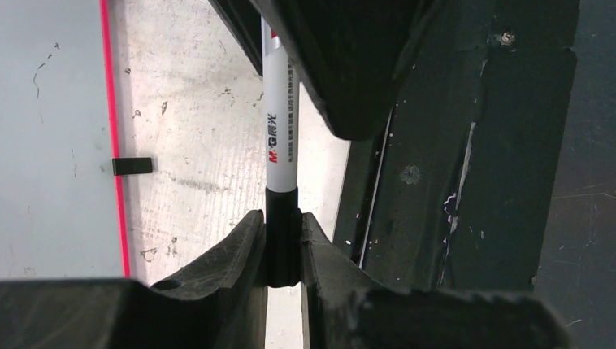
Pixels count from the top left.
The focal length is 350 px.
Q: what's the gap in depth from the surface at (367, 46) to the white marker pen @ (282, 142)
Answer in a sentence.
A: Taking the surface at (367, 46) as the reference, the white marker pen @ (282, 142) is farther away by 33 millimeters.
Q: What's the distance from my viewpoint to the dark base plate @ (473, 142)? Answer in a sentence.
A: Along the camera's viewing axis, the dark base plate @ (473, 142) is 284 millimeters out.
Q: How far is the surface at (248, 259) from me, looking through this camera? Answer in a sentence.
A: The estimated depth of the surface at (248, 259) from the camera is 92 millimeters.
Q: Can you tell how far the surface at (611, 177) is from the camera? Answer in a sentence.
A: The surface at (611, 177) appears at a camera distance of 282 millimeters.
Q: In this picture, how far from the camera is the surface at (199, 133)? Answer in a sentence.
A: The z-distance from the camera to the surface at (199, 133) is 287 millimeters.
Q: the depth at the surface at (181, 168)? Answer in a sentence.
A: Seen from the camera, the surface at (181, 168) lies at a depth of 286 millimeters.
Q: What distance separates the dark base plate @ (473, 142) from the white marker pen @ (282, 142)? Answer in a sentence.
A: The dark base plate @ (473, 142) and the white marker pen @ (282, 142) sit about 229 millimeters from each other.
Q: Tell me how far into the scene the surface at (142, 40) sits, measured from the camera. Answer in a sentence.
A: The distance from the camera to the surface at (142, 40) is 290 millimeters.
